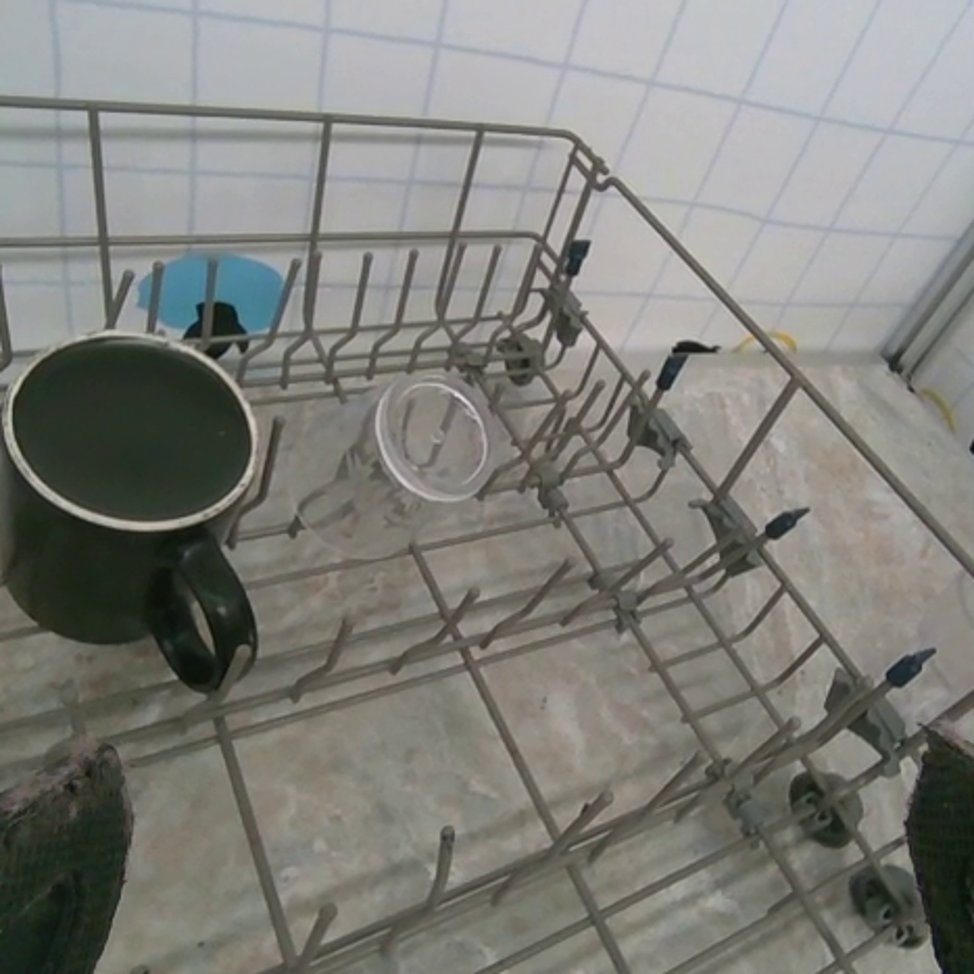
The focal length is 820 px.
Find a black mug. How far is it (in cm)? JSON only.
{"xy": [126, 432], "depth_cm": 27.0}
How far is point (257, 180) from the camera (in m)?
0.47
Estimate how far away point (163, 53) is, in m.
0.40
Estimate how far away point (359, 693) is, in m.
0.38
